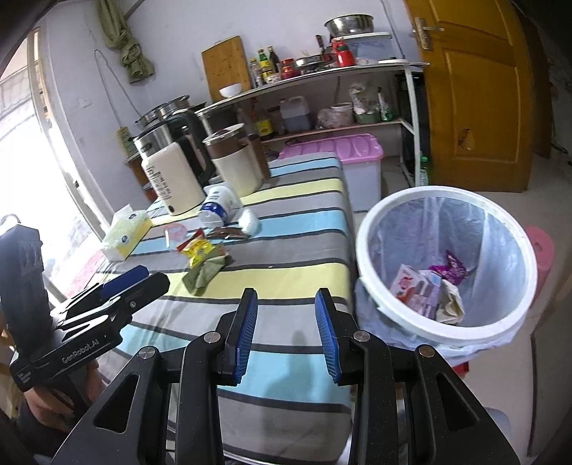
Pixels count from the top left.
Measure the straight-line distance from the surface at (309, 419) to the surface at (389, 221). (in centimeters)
roughly 26.9cm
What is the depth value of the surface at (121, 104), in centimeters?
I'd estimate 104.5cm.
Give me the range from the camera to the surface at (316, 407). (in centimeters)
Roughly 13.2cm.
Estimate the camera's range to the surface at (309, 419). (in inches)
4.9in from the camera.
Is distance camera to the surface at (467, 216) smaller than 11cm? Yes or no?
no
